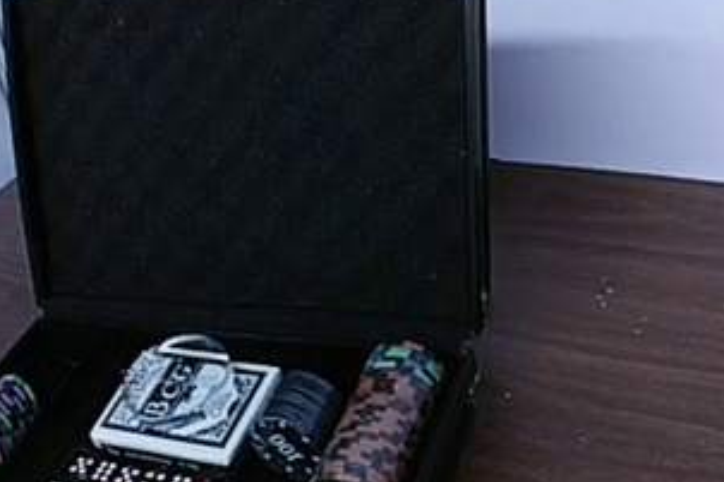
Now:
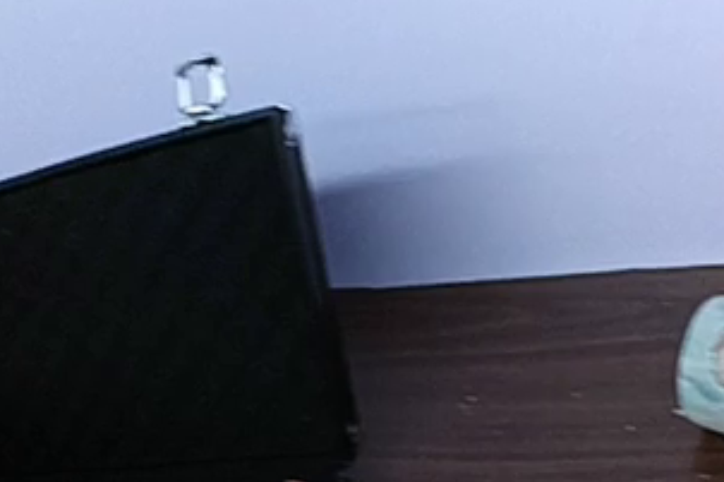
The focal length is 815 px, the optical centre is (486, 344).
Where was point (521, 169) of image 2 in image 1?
[692, 59]
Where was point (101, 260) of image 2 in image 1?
[226, 64]
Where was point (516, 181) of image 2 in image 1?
[684, 71]
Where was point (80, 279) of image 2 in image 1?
[197, 83]
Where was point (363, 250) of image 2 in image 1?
[500, 118]
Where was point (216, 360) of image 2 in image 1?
[341, 195]
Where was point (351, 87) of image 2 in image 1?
out of view
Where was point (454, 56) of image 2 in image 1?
out of view
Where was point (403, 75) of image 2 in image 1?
out of view
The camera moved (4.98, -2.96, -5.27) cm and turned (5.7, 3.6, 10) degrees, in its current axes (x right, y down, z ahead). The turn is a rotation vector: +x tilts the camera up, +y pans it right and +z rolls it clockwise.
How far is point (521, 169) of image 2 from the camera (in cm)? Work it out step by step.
In image 1: (692, 59)
Lens distortion: too large to triangulate
Depth by eye ≈ 59.3 cm
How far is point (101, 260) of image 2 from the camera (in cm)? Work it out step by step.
In image 1: (226, 64)
Lens distortion: too large to triangulate
Depth by eye ≈ 45.0 cm
